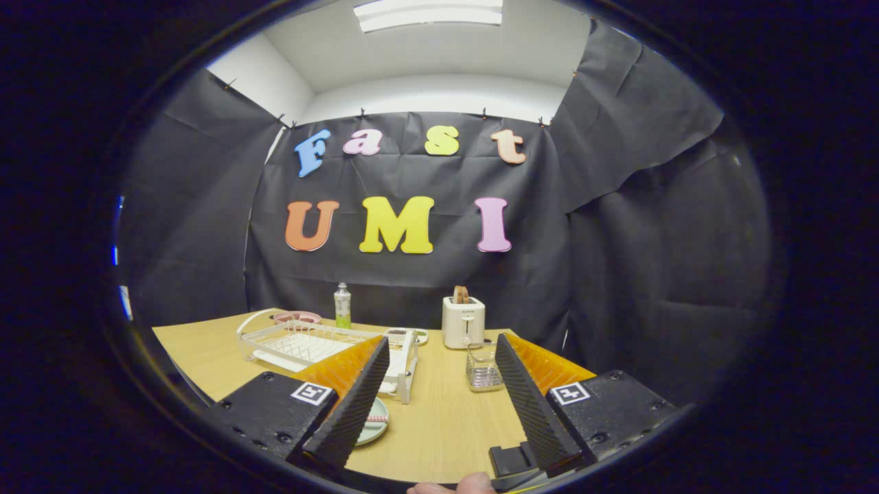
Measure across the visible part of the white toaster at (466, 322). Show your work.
Physical size ~ 13.0 cm
Endpoints: (441, 322), (484, 323)
Size in pixels = sqrt((484 - 441)**2 + (323 - 322)**2) = 43 px
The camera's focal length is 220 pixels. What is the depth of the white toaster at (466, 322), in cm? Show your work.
Depth = focal length * physical size / size in pixels = 220 * 13.0 / 43 = 66.5 cm
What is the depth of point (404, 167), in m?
1.00
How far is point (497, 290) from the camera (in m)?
0.97
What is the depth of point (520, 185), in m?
1.02
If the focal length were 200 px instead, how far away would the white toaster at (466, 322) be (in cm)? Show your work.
Depth = focal length * physical size / size in pixels = 200 * 13.0 / 43 = 60.5 cm
